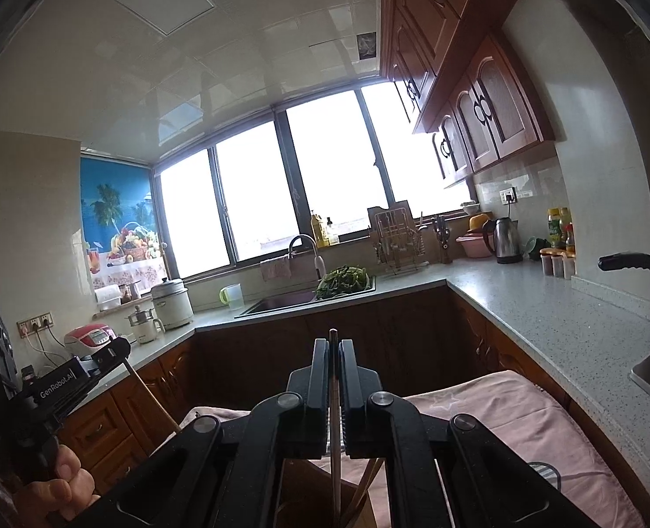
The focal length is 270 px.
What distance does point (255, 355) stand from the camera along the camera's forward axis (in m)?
1.403

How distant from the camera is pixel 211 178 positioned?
7.032 ft

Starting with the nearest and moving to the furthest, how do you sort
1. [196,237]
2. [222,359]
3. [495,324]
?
[495,324], [222,359], [196,237]

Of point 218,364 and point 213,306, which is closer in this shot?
point 218,364

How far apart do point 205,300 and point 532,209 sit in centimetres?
236.1

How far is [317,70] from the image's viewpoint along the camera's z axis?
1.567 meters

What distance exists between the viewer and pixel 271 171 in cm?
206.6

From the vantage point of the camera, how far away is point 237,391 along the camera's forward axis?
1457mm

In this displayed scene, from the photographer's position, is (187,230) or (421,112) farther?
(187,230)

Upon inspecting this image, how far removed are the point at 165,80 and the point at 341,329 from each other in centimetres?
177.0

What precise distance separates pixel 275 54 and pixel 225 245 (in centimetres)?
153.7

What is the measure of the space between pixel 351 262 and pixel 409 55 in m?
1.356

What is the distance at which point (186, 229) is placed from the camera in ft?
7.361

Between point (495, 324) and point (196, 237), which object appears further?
point (196, 237)

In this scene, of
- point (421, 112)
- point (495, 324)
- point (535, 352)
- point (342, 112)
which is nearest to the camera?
point (535, 352)

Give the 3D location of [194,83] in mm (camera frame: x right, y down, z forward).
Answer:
(-827, -1157, 1280)

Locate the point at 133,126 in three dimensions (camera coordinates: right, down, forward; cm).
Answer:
(-141.5, -103.1, 142.6)

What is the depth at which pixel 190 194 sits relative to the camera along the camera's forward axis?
7.220 ft

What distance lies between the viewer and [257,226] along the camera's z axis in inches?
84.01

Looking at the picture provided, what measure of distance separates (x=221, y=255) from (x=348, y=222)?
1.107 m

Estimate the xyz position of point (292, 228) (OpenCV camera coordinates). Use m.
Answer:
(-0.252, -0.276, 2.083)

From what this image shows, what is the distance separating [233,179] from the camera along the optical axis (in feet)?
6.990

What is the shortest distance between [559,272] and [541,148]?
0.438m
